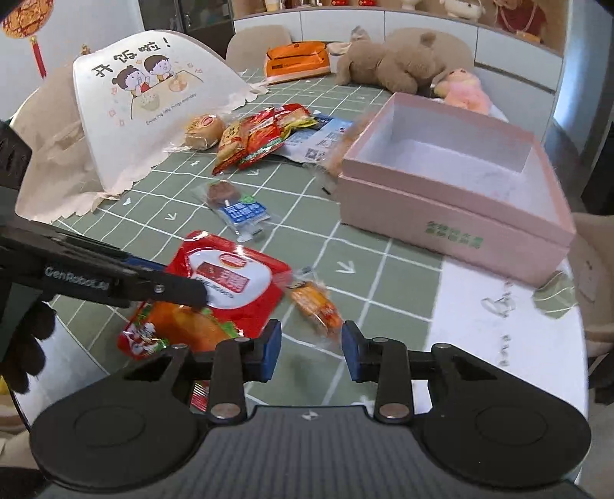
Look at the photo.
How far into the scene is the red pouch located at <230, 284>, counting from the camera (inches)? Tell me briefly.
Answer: Somewhere near 8.2 inches.
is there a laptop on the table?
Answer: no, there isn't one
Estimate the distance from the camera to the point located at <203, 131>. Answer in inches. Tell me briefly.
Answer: 14.5 inches from the camera.
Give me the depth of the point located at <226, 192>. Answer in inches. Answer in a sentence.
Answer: I'd estimate 11.6 inches.
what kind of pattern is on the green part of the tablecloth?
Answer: it has a grid of white lines making squares.
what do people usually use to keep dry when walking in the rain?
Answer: an umbrella or raincoat
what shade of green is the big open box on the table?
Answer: pink
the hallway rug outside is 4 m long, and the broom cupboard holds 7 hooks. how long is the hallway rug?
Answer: 4 m
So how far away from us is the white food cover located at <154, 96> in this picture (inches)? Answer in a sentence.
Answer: The camera is 15.3 inches from the white food cover located at <154, 96>.
